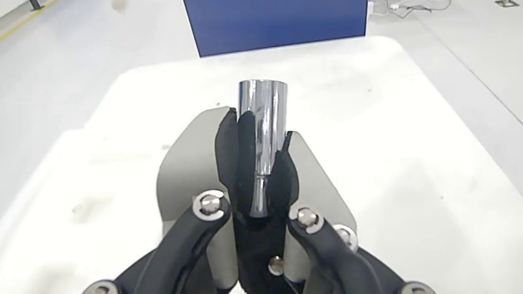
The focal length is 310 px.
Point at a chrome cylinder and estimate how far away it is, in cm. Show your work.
Pixel: (258, 98)
Edges: (257, 217), (263, 80)
Size in pixels = √((263 - 257)² + (217 - 80)²) = 137 px
Physical size ≈ 5.2 cm
Depth = focal length × physical size / size in pixels = 310 × 5.2 / 137 = 11.8 cm
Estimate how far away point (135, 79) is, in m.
0.66
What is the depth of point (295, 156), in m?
0.11
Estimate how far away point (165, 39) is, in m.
2.38
